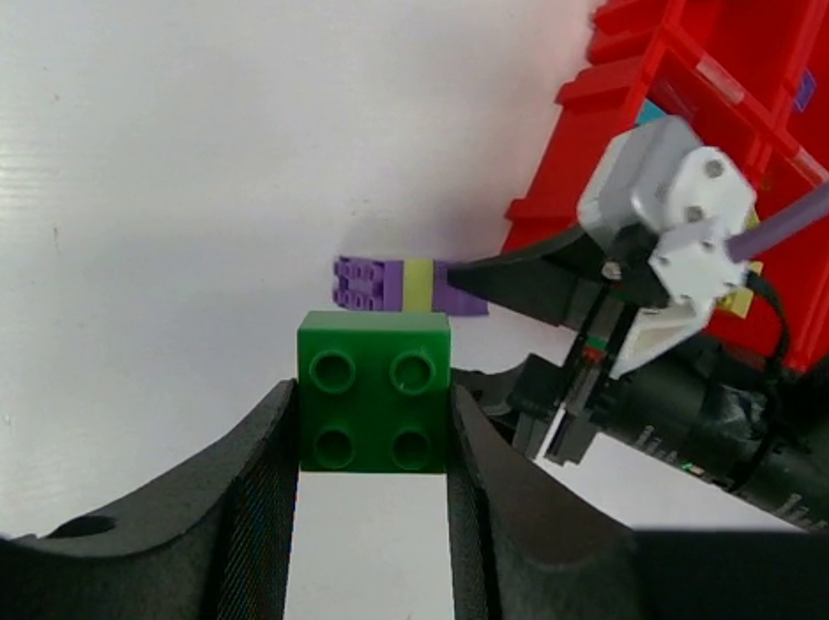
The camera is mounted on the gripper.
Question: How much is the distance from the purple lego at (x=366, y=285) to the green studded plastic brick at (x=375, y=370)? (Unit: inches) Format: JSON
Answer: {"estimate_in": 9.6}

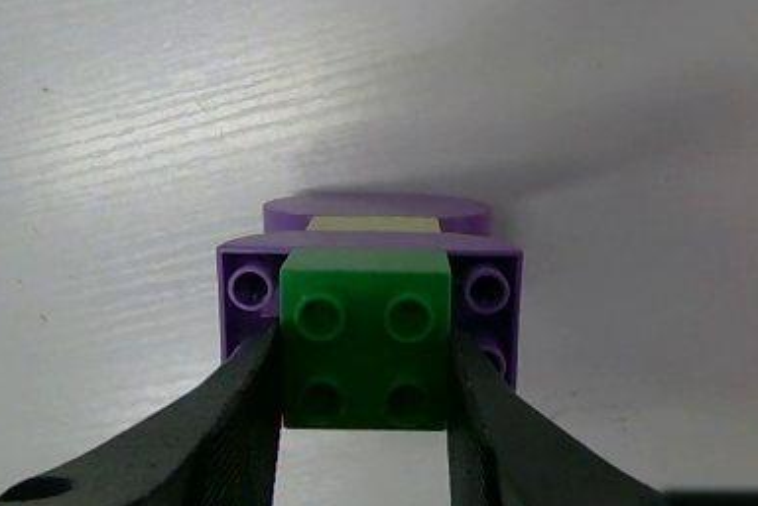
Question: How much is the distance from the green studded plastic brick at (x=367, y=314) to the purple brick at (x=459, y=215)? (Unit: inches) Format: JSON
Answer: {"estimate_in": 3.3}

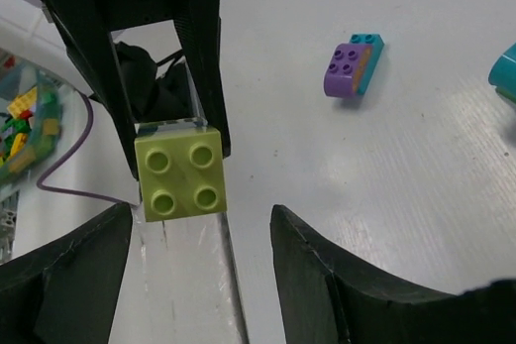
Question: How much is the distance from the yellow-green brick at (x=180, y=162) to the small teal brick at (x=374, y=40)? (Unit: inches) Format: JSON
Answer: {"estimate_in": 13.7}

